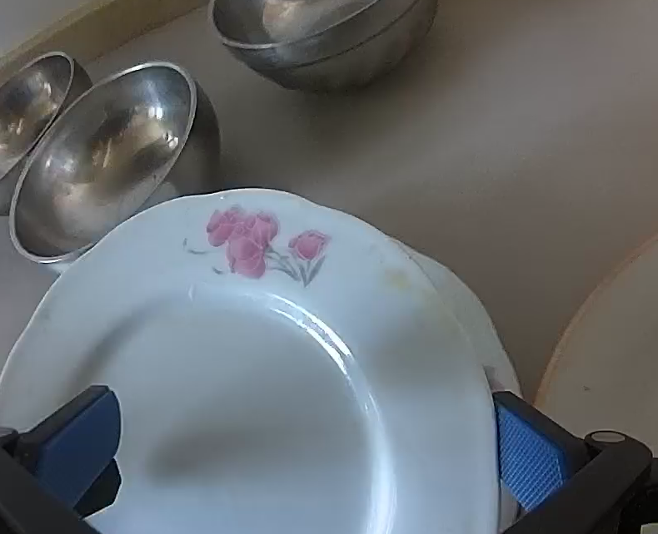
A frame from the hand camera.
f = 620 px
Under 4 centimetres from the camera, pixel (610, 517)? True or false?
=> false
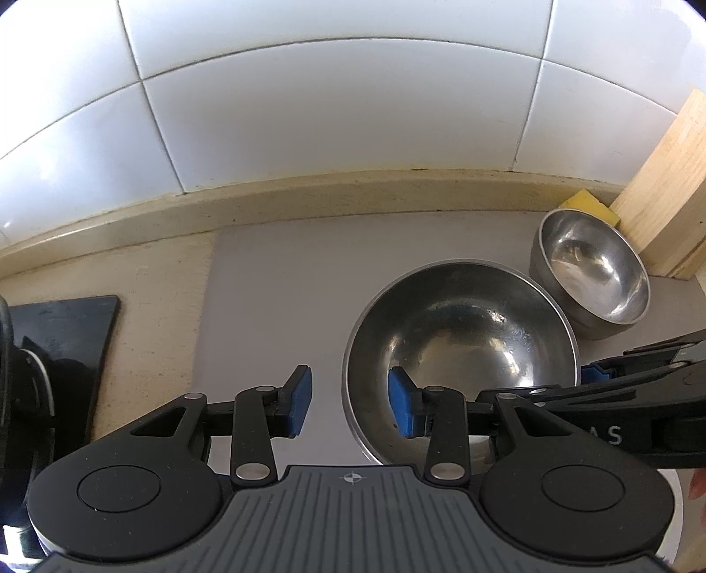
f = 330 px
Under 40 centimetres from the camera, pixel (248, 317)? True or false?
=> true
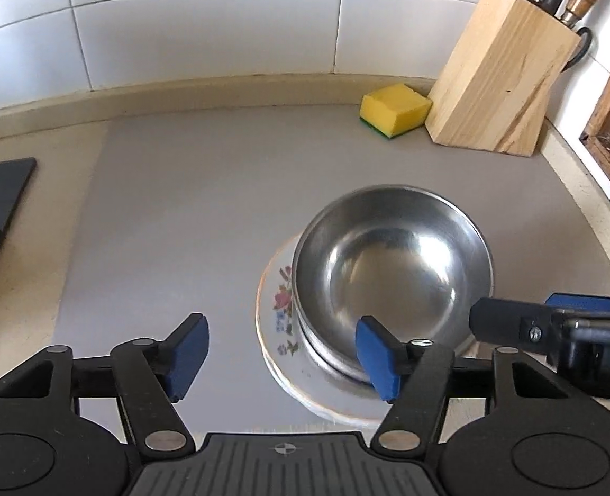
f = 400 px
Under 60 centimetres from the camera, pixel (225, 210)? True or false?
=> true
